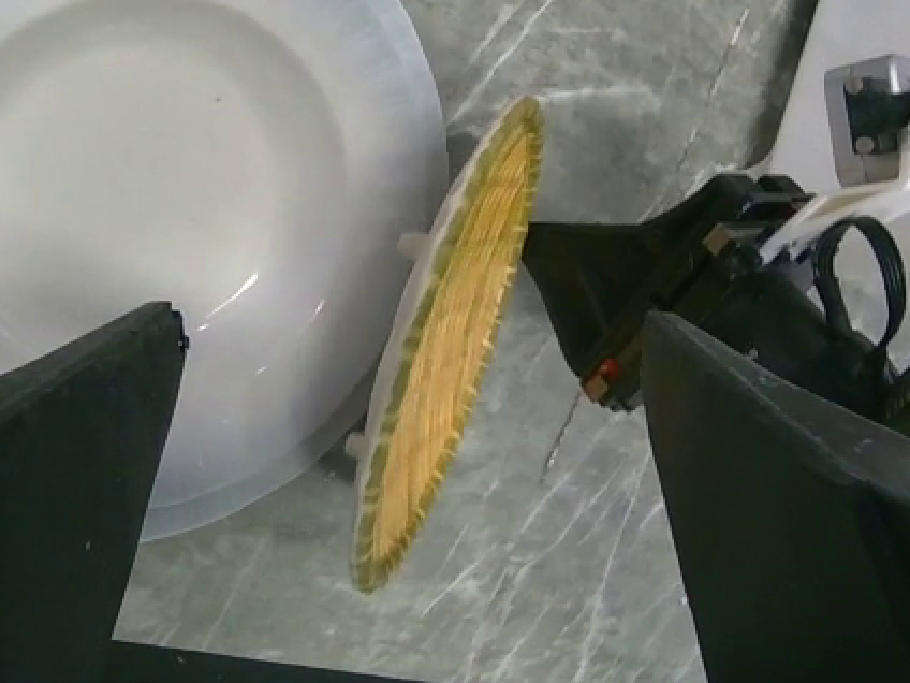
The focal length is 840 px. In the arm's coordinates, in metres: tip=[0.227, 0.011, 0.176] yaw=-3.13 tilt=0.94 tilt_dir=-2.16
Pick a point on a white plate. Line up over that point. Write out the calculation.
White plate: pixel (254, 437)
Spot straight below the gripper: (141, 222)
Offset right in the picture ≈ 0.026 m
Offset up in the picture ≈ -0.072 m
Picture right, in the arm's axes = (cos(yaw), sin(yaw)) = (cos(-3.13), sin(-3.13)) = (-1.000, -0.012)
Picture up, in the arm's axes = (-sin(yaw), cos(yaw)) = (0.012, -1.000)
Move = offset right × picture right + offset up × picture up = 0.026 × (-1.000, -0.012) + (-0.072) × (0.012, -1.000) = (-0.027, 0.072) m
New position = tip + move = (0.227, 0.011) + (-0.027, 0.072) = (0.200, 0.083) m
Distance to move = √((-0.027)² + 0.072²) = 0.077 m
Already lined up (within 0.02 m)? 0.077 ≥ 0.02, so no
